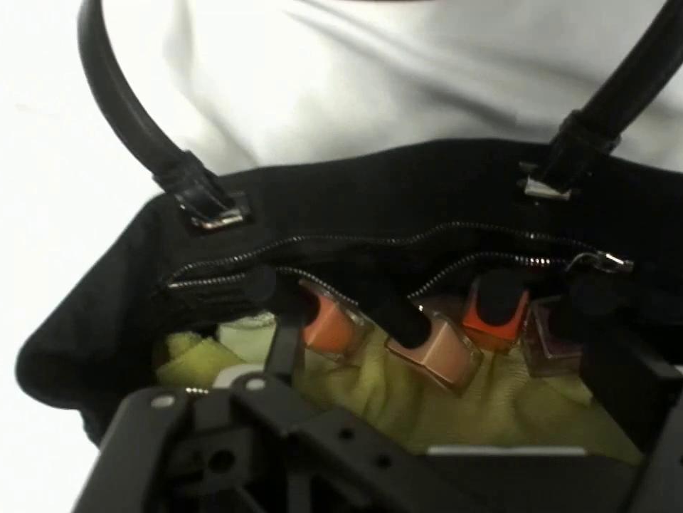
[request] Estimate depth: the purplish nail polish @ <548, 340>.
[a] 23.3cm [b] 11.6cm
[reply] [a] 23.3cm
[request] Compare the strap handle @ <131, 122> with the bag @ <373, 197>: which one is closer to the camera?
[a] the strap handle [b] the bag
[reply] [a] the strap handle
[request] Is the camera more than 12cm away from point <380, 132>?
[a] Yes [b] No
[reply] [a] Yes
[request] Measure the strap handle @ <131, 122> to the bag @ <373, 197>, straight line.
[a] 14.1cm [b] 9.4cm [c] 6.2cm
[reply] [b] 9.4cm
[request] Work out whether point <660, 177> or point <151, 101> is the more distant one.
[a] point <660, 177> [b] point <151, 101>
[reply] [b] point <151, 101>
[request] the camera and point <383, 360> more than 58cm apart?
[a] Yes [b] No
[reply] [b] No
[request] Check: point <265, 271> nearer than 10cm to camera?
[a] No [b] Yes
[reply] [a] No
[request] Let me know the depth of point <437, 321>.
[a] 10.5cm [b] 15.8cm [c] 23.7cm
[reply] [c] 23.7cm
